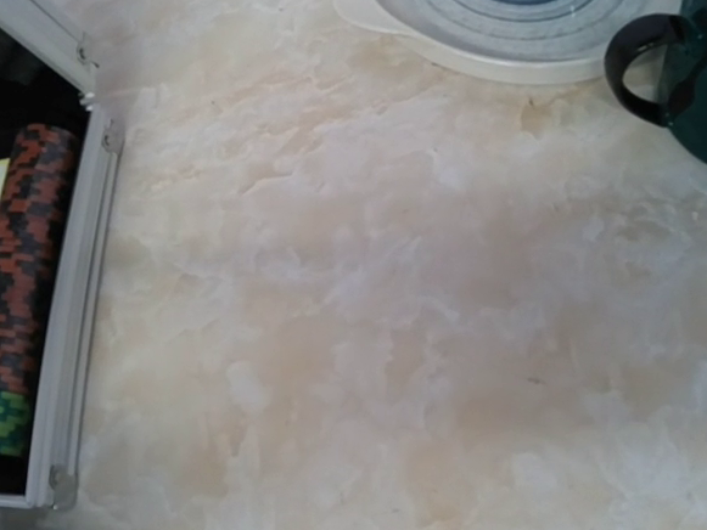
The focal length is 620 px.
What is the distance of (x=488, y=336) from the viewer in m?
0.261

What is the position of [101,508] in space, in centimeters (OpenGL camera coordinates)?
(-11.5, -11.2, -26.2)

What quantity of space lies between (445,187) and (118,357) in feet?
0.582

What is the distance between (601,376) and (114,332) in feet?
0.743

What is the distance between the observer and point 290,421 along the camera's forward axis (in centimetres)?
26.3

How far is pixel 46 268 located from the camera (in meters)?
0.279

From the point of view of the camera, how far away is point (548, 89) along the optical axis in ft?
0.991

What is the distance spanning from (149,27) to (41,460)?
0.270 meters

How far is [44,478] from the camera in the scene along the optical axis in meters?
0.243

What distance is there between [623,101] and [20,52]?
0.950ft

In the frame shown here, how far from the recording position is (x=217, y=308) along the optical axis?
0.289 meters

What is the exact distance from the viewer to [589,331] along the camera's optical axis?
0.253 meters

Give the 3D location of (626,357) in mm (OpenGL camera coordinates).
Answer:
(114, -39, -246)

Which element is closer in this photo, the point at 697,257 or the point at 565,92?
the point at 697,257

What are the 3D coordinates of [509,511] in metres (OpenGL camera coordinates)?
(0.062, -0.098, -0.232)

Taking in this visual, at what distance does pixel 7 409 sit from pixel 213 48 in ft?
0.756

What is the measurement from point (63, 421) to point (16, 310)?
55 millimetres

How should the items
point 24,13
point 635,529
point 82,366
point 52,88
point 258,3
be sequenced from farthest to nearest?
point 258,3
point 52,88
point 82,366
point 24,13
point 635,529

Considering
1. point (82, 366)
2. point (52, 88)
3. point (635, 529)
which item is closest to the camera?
point (635, 529)

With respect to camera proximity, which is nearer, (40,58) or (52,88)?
(40,58)

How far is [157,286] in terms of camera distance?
0.299 meters

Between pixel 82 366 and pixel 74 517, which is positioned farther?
pixel 82 366

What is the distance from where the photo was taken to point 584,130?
0.289 m
